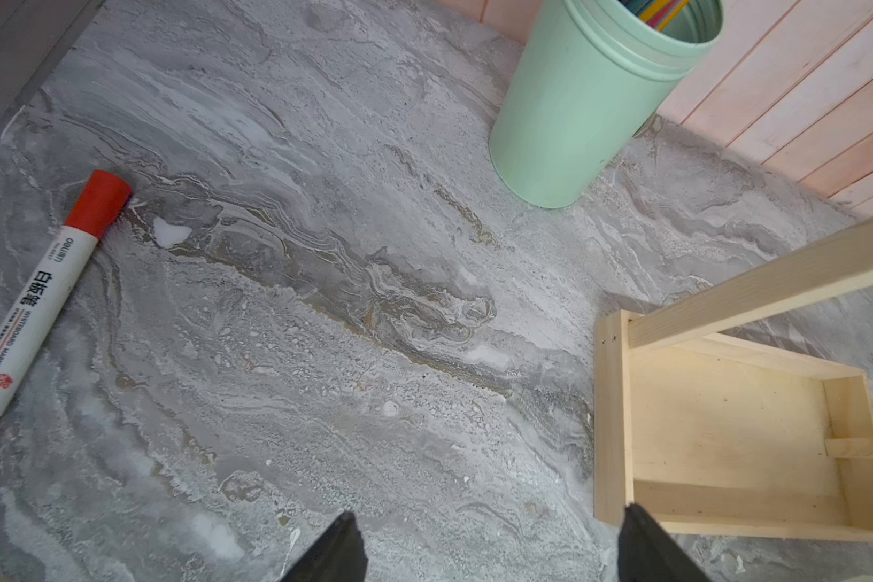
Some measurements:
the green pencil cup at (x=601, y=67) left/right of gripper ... Right
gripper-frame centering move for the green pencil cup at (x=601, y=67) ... 0.065 m to the right, then 0.116 m up
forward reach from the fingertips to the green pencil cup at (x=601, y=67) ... 0.187 m
